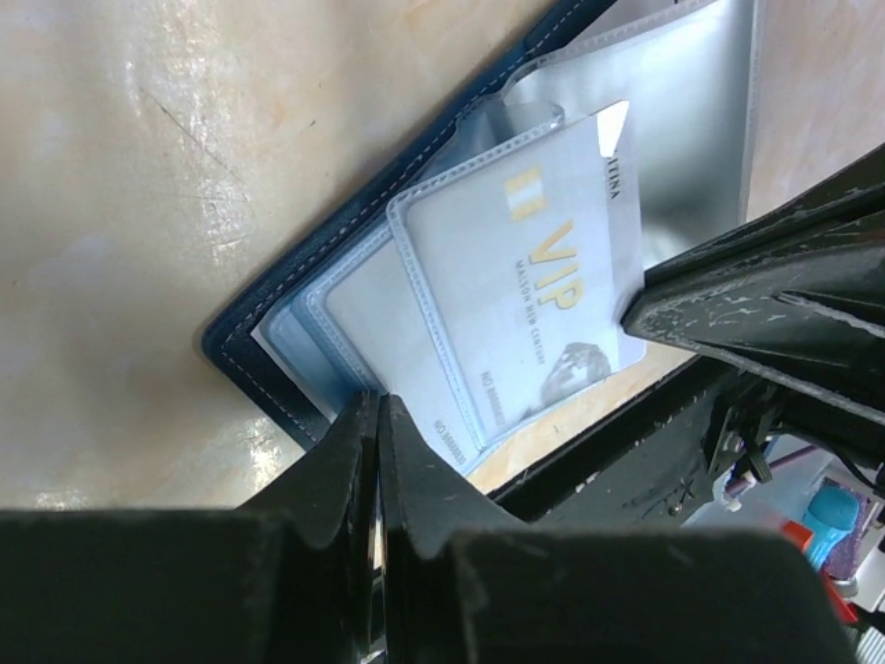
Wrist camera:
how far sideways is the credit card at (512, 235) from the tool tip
right 0.033 m
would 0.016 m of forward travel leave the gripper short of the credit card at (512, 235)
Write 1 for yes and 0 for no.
1
